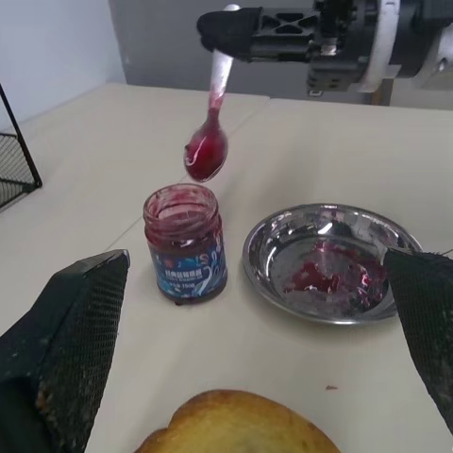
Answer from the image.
(1) For my lab report, what is the width of the jam jar seen at (183, 222)? [mm] Roughly is fine. Format: JSON
Solution: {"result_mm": 51}
(2) length the jam jar seen at (183, 222) please
[mm] Roughly is fine. Format: JSON
Solution: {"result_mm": 88}
